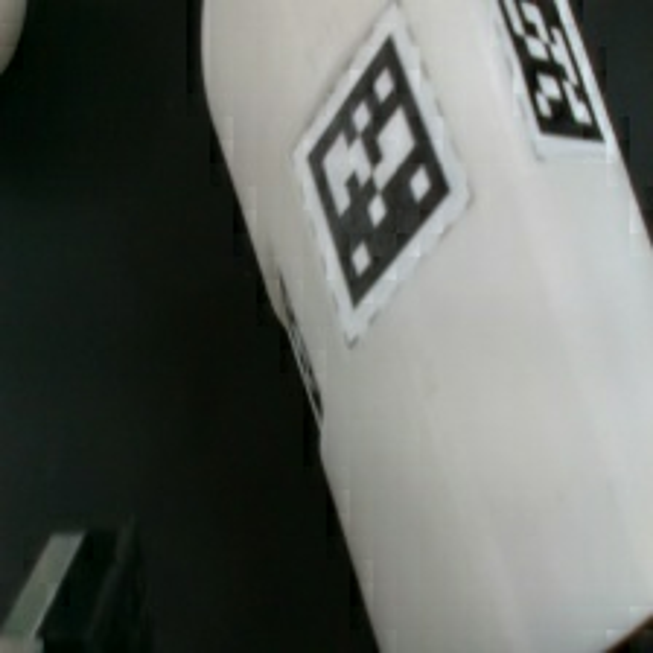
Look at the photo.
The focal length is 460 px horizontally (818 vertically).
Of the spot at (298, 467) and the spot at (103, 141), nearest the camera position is the spot at (298, 467).
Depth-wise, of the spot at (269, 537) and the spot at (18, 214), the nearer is the spot at (269, 537).
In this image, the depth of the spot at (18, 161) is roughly 0.181 metres.
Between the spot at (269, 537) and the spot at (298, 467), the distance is 0.014 metres.
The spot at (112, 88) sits 0.190 metres from the camera.
